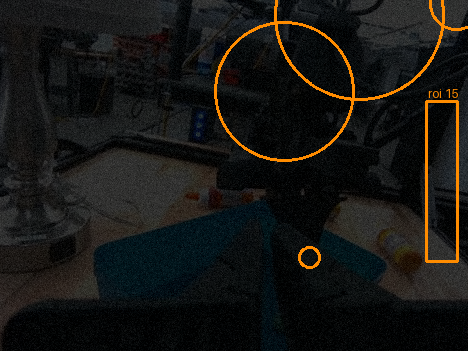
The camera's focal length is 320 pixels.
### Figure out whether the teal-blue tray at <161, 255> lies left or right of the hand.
left

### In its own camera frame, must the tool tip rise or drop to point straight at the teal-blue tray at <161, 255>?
down

